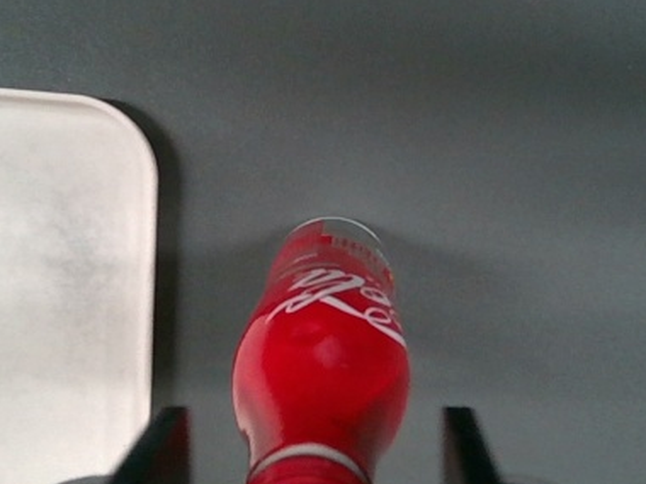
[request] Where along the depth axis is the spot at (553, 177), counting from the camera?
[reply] 11.1in
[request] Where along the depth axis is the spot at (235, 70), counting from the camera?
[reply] 10.8in
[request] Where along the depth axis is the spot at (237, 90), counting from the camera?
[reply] 10.9in
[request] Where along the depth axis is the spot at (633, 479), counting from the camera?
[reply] 12.5in
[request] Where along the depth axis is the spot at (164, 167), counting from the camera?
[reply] 11.2in
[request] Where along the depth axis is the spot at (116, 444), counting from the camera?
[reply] 12.4in
